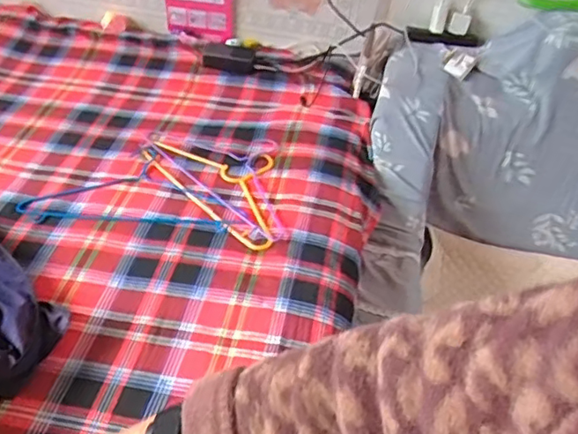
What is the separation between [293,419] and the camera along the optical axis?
1.154 ft

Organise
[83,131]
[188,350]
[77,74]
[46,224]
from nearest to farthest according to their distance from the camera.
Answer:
[188,350] → [46,224] → [83,131] → [77,74]

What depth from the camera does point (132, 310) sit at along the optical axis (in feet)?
2.988

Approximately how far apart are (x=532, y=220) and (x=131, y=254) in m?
0.882

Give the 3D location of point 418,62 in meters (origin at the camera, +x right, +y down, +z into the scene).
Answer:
(0.291, -0.350, 1.306)

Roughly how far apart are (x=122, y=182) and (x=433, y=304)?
702 mm

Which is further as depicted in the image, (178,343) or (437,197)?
(437,197)

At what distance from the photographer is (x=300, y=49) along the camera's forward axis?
149.7 cm

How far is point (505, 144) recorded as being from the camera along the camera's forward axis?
1.243 m

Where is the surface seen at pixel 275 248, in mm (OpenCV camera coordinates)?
(-24, 55, 1008)

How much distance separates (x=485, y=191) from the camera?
1.290 metres

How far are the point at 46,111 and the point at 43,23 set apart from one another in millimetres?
352

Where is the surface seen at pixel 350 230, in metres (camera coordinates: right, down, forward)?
(0.115, 0.026, 1.079)

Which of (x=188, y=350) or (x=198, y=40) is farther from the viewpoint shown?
(x=198, y=40)

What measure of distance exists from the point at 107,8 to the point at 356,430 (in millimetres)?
1430

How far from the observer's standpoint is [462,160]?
1253mm

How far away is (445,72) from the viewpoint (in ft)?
4.247

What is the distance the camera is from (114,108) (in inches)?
49.91

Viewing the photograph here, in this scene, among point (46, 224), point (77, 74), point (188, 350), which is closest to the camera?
point (188, 350)

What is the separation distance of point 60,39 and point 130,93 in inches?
12.16

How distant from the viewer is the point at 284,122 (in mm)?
1273

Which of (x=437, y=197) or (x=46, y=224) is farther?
(x=437, y=197)

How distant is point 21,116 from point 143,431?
102.5cm
